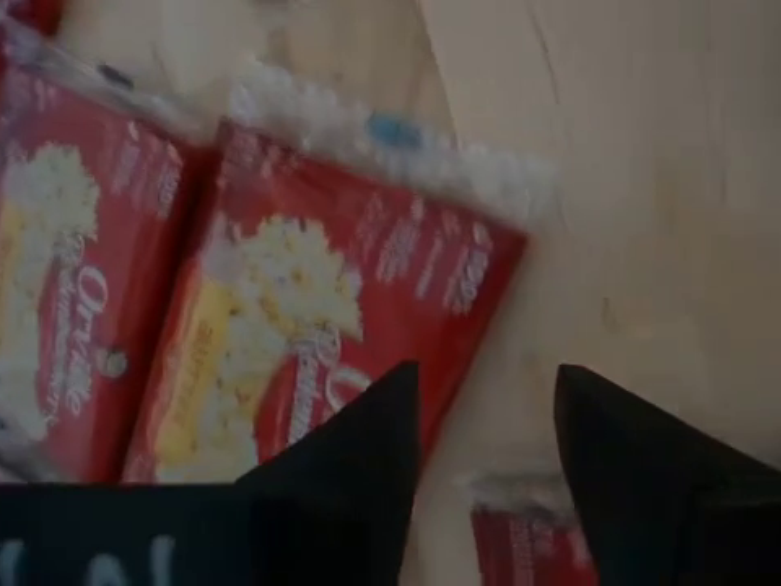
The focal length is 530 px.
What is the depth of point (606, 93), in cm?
13.9
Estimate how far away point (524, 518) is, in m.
0.149
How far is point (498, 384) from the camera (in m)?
0.152
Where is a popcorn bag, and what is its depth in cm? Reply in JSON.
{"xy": [98, 155], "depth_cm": 18.1}
